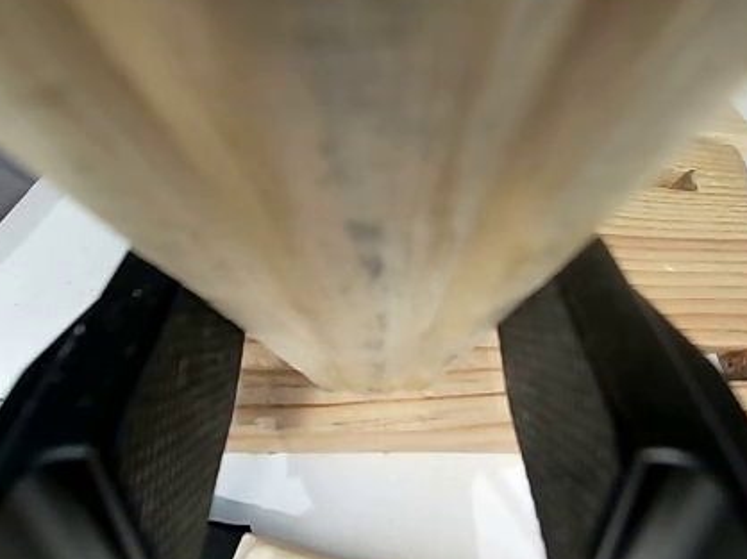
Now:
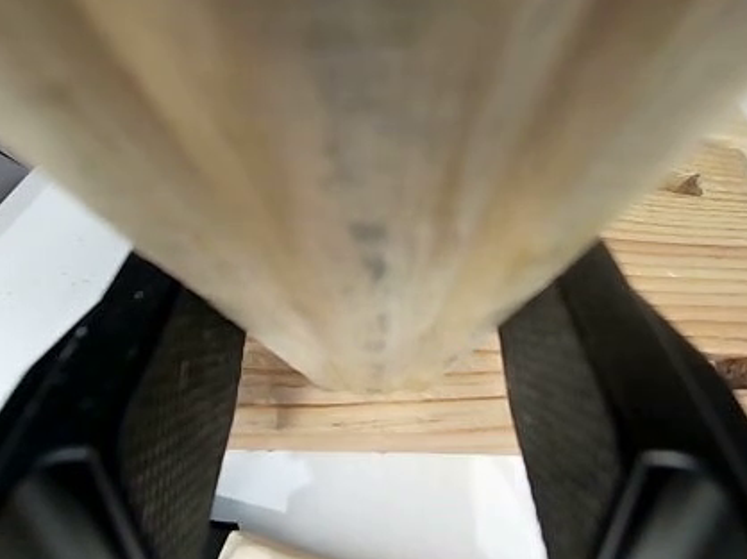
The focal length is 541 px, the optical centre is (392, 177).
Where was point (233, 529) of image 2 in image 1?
[245, 531]
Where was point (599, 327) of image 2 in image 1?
on the gripper
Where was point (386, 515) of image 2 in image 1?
[395, 512]
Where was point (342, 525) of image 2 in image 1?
[351, 524]
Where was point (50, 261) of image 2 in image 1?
[57, 273]
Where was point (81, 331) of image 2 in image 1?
on the gripper
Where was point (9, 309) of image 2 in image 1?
[17, 321]
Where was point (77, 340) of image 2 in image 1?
on the gripper
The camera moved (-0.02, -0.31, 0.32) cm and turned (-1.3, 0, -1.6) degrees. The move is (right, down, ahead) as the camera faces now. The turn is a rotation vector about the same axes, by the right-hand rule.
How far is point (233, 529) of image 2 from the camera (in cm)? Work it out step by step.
Match in image 1: (245, 531)
Lens distortion: small
With the camera's turn undone = (245, 531) rotated by (1.3, 0, 1.6) degrees = (238, 510)
Parallax in y = 510 - 529 = -19 px
Pixels from centre = 510 - 177 = 333 px
Depth = (focal length × move down - pixels from centre × move ahead) / parallax = (541 × (-0.31) - 333 × 0.32) / (-19) = (-167.71 - 106.56) / (-19) = -274.27 / (-19) = 14.4 cm
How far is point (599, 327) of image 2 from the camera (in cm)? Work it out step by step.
Match in image 1: it moves with the camera, so can't triangulate
Depth by eye ≈ 6.3 cm
